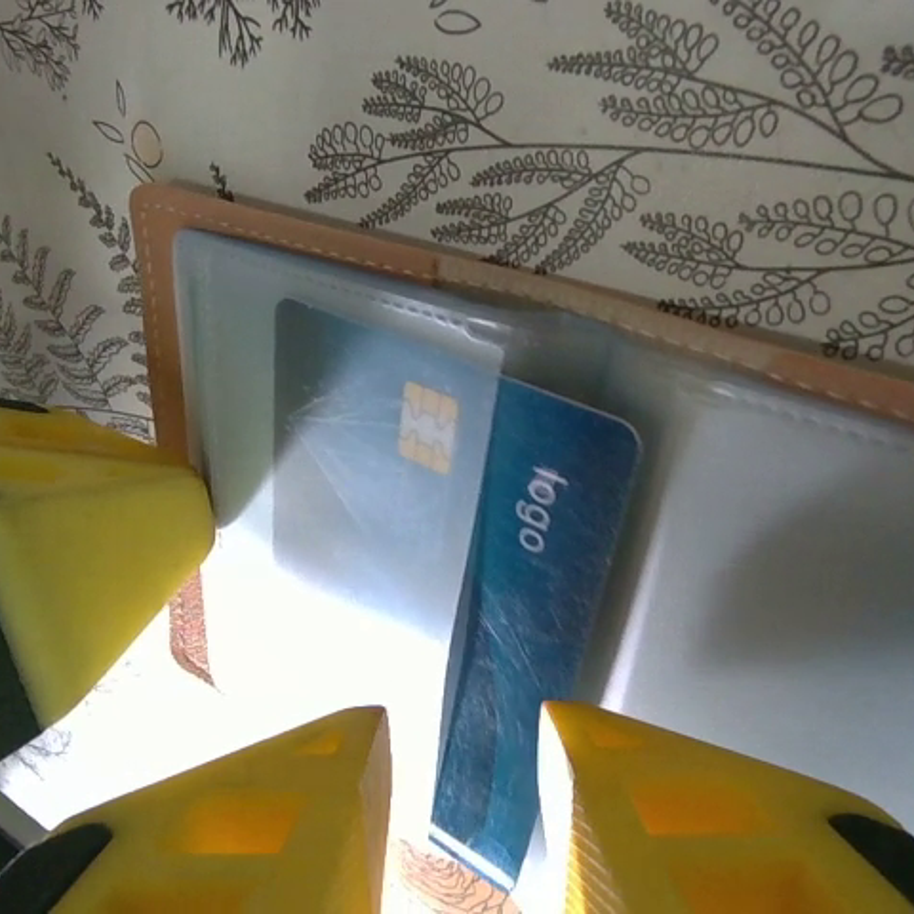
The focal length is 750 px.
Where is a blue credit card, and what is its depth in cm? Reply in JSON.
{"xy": [562, 457], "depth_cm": 9.3}
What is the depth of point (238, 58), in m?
0.107
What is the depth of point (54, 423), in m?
0.131
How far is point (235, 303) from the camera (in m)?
0.114
